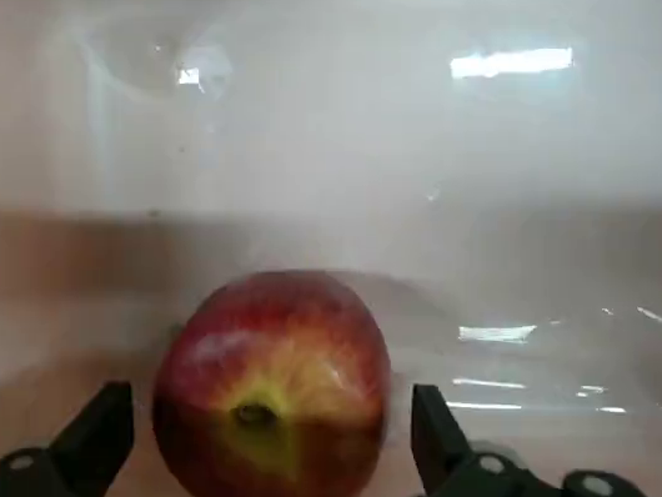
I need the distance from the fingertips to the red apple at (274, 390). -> 1.0 inches.
